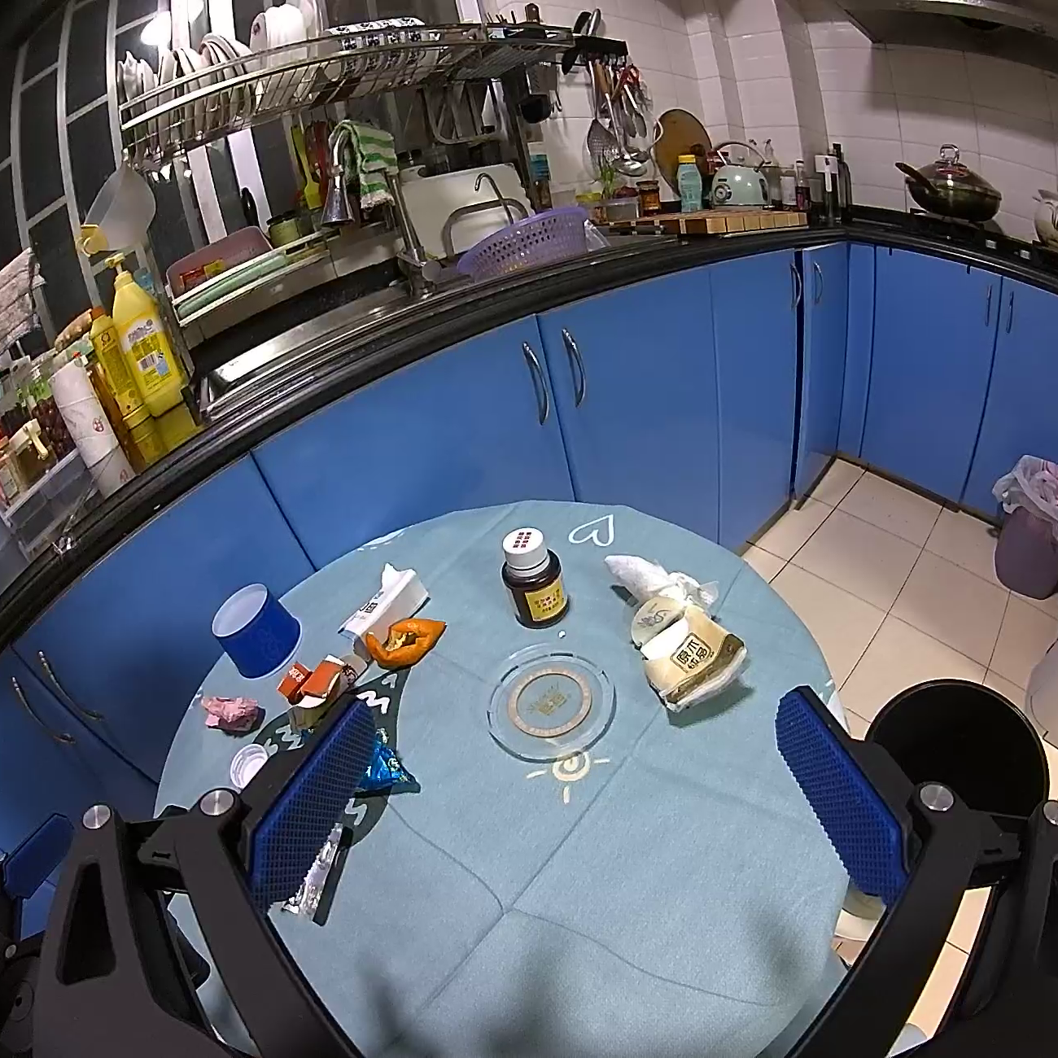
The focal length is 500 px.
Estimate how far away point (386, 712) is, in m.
0.339
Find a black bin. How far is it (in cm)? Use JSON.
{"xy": [959, 754], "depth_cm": 42.7}
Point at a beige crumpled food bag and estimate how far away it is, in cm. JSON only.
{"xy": [690, 656], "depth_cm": 31.1}
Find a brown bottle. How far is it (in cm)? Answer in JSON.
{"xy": [533, 583], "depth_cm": 35.6}
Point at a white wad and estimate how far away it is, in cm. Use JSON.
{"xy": [645, 574], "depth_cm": 35.0}
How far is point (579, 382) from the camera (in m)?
0.661
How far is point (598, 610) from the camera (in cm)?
38.6
